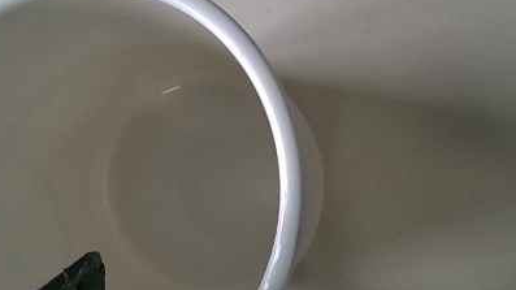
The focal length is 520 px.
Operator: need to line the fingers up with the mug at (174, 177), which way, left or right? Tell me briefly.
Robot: From what I can see, left.
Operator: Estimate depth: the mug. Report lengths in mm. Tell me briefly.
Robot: It's roughly 192 mm from the lens.
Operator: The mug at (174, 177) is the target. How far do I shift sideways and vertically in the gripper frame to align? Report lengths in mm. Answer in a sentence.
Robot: It's 46 mm to the left and 34 mm down in the gripper's frame.
